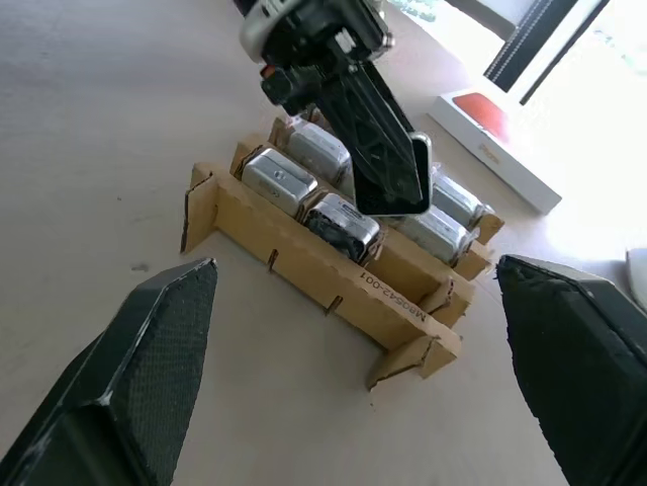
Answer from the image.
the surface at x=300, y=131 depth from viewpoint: 11.1 inches.
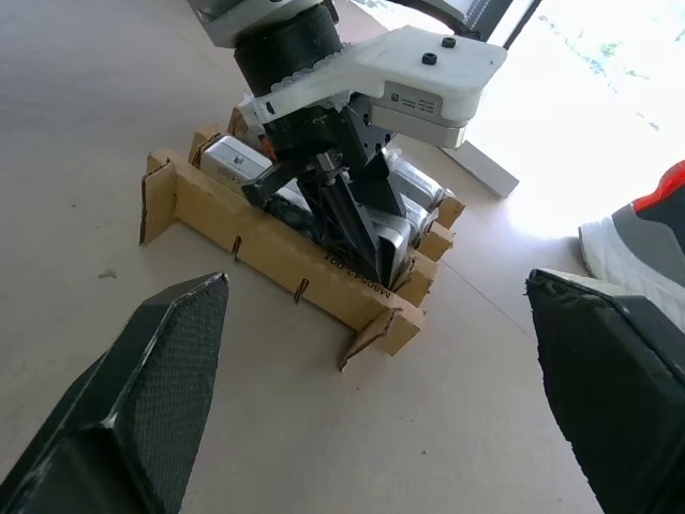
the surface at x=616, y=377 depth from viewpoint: 2.7 inches.
